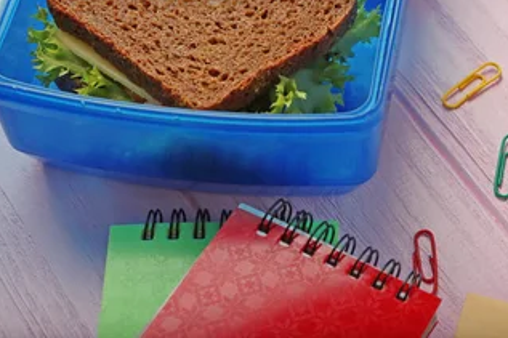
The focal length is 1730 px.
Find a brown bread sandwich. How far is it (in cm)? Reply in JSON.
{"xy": [209, 47], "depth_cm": 57.7}
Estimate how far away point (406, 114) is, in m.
0.60
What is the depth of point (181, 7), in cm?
59.0
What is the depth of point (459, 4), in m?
0.64
